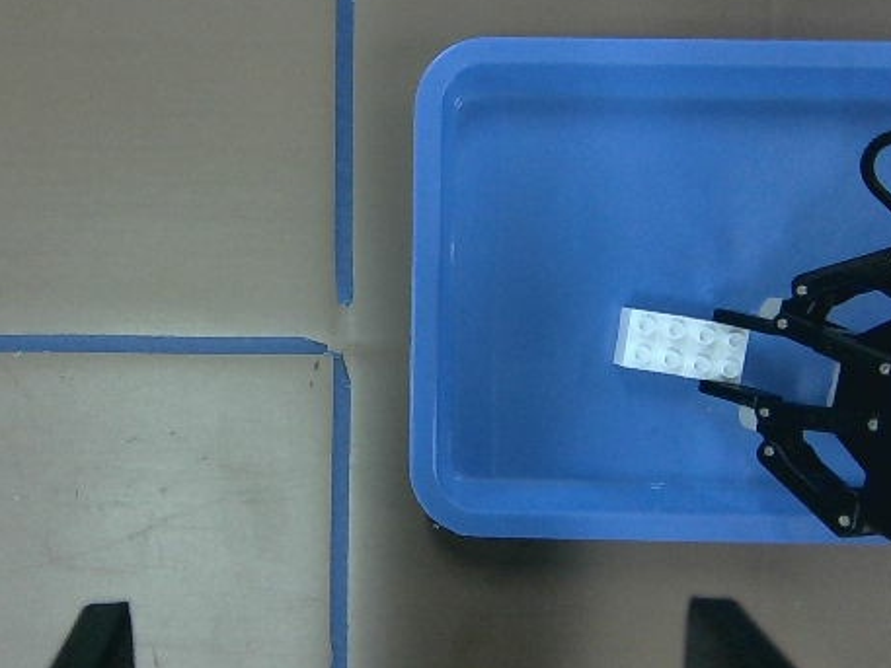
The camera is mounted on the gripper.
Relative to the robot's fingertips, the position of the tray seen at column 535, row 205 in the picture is higher.
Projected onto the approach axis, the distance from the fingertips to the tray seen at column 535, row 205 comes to 35.8 centimetres.
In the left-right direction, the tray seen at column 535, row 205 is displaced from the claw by 9.2 centimetres to the right.
